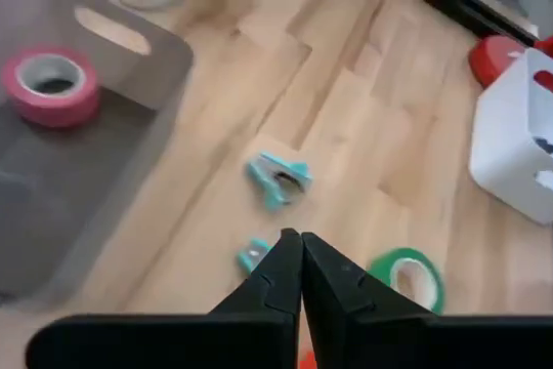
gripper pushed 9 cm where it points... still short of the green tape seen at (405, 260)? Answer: Yep
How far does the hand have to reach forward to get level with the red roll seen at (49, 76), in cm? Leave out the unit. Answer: 19
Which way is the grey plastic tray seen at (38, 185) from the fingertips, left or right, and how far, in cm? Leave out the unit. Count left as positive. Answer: 19
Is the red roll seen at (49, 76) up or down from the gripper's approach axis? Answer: up
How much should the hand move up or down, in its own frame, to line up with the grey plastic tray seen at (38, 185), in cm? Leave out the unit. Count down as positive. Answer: 3
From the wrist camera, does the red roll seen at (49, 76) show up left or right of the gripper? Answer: left
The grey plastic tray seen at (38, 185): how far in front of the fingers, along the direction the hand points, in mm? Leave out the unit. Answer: 139
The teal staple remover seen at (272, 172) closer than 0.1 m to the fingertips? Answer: Nope
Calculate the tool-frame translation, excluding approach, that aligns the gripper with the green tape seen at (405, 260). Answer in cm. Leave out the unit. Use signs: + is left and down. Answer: (-12, 12)
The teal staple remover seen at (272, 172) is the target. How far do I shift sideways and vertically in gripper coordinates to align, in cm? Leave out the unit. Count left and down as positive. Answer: (1, 4)
